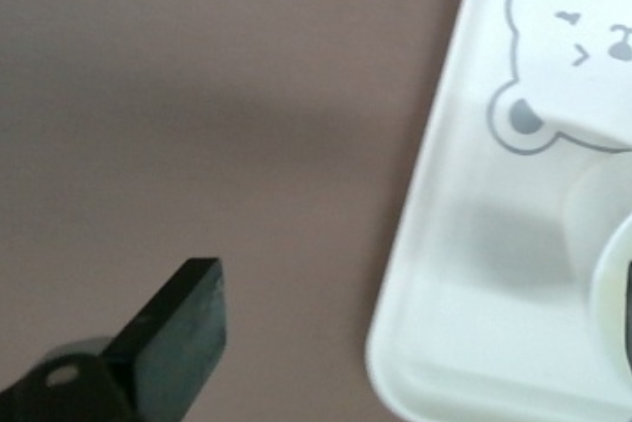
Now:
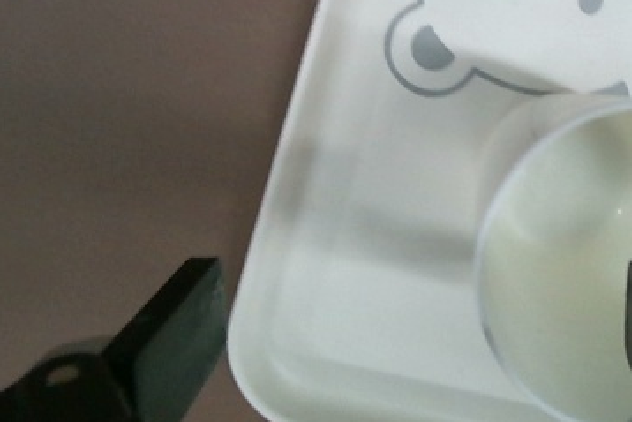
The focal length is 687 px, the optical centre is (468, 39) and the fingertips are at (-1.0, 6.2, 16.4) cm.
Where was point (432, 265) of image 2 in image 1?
[527, 290]
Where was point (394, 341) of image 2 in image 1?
[497, 352]
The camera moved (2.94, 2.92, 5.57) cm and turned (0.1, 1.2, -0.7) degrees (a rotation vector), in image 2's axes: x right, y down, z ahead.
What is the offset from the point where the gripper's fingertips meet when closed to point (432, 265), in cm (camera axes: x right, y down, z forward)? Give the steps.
Same point in image 1: (527, 290)
Lens distortion: small
Without the rotation = (527, 290) rotated by (-0.1, -1.2, 0.7) degrees = (509, 292)
Shift in x = 509 - 432 = 77 px
Pixels from centre = 509 - 468 = 41 px
Depth = (focal length × move right - pixels from centre × move ahead) / shift = (687 × 2.94 - 41 × 5.57) / 77 = (2019.78 - 228.37) / 77 = 1791.41 / 77 = 23.3 cm
Right of the camera = (x - centre x) × depth / focal length = (432 - 468) × 23.3 / 687 = -1.2 cm
Down from the camera = (y - centre y) × depth / focal length = (265 - 39) × 23.3 / 687 = 7.7 cm
Offset = (right, down, depth) - fingertips = (-1.2, 7.7, 23.3) - (-1.0, 6.2, 16.4) = (-0.2, 1.5, 6.9) cm
Between the fingers? no
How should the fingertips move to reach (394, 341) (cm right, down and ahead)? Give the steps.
Same point in image 1: (497, 352)
Lens distortion: small
Without the rotation = (497, 352) rotated by (-0.1, -1.2, 0.7) degrees = (479, 354)
Shift in x = 479 - 394 = 85 px
Pixels from centre = 479 - 468 = 11 px
Depth = (focal length × move right - pixels from centre × move ahead) / shift = (687 × 2.94 - 11 × 5.57) / 85 = (2019.78 - 61.27) / 85 = 1958.51 / 85 = 23.0 cm
Right of the camera = (x - centre x) × depth / focal length = (394 - 468) × 23.0 / 687 = -2.5 cm
Down from the camera = (y - centre y) × depth / focal length = (341 - 39) × 23.0 / 687 = 10.1 cm
Offset = (right, down, depth) - fingertips = (-2.5, 10.1, 23.0) - (-1.0, 6.2, 16.4) = (-1.5, 3.9, 6.6) cm
Between the fingers? no
